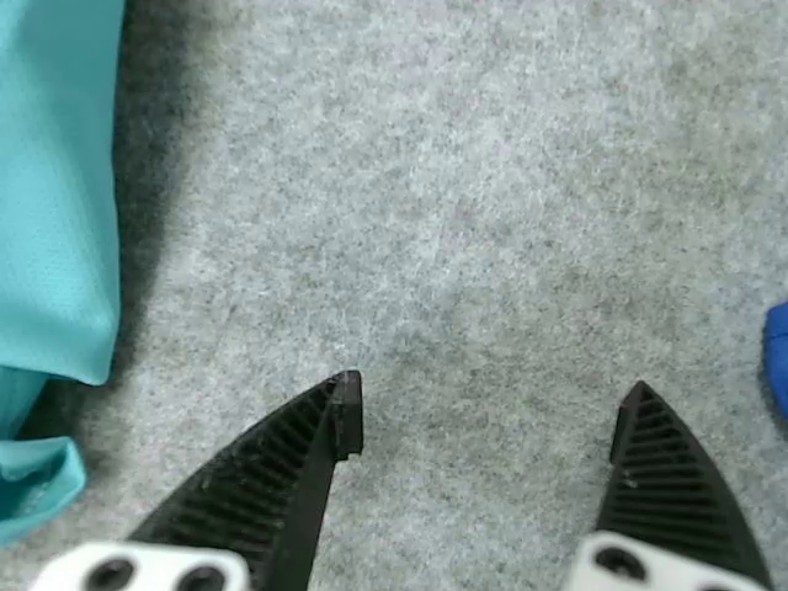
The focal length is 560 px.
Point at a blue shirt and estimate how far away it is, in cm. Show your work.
Location: (777, 357)
Edge pixels: (775, 305), (775, 403)
Size in the image = 403 - 305 = 98 px
True size: about 2.6 cm
Distance = focal length * true size / size in the image = 560 * 2.6 / 98 = 14.9 cm
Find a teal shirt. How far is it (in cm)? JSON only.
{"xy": [54, 186], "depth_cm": 11.3}
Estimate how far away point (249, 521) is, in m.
0.084
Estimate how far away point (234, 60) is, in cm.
13.9
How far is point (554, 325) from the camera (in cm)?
14.4
